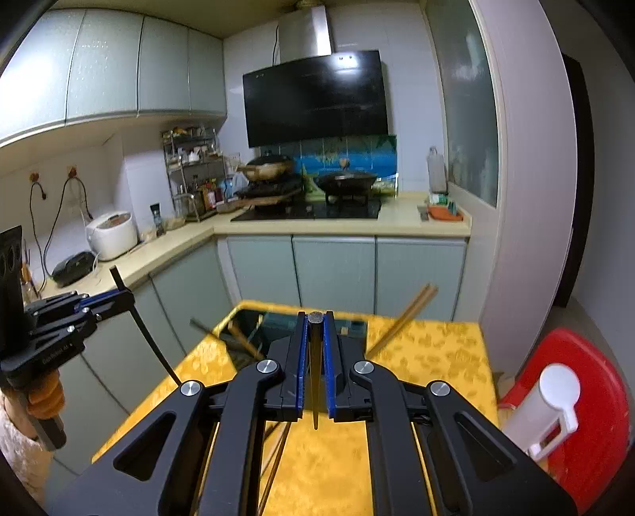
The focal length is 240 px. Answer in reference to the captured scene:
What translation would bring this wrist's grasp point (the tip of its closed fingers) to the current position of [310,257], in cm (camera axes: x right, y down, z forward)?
(-2.4, -5.2, 94.7)

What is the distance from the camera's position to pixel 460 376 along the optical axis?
0.370 metres

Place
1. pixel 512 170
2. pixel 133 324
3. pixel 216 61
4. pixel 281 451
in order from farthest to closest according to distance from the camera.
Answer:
1. pixel 216 61
2. pixel 133 324
3. pixel 512 170
4. pixel 281 451

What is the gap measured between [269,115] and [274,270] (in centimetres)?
91.2

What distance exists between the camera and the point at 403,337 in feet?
1.645

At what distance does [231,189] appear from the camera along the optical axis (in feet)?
4.941

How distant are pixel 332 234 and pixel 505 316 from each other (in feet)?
2.463

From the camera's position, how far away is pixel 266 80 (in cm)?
114.8

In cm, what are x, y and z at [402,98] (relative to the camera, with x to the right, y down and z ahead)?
(50.1, -92.9, 111.2)

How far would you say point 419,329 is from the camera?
51.7 centimetres

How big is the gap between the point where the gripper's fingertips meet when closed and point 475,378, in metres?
0.424

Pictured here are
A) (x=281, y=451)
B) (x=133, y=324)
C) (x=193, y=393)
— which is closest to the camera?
(x=193, y=393)

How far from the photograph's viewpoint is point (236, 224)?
1.144m

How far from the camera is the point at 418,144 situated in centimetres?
120.4

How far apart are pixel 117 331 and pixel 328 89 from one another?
1498 millimetres

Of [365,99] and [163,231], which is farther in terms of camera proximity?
[163,231]

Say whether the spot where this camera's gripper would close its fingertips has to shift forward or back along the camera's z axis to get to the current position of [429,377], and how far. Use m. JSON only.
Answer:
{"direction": "forward", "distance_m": 0.258}

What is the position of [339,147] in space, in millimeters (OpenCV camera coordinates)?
(147, -677, 1350)

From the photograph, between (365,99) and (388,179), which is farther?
(388,179)

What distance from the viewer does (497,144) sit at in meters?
0.493

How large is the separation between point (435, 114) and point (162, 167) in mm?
1631

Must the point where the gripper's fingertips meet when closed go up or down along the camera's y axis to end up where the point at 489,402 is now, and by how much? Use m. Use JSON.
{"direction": "down", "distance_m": 0.216}

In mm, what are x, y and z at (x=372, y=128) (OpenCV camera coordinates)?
(303, -703, 1141)

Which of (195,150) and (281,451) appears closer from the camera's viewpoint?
(281,451)

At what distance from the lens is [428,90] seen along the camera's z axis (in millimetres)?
1039

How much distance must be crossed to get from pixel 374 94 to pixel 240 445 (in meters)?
1.402

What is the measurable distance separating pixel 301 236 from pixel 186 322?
673mm
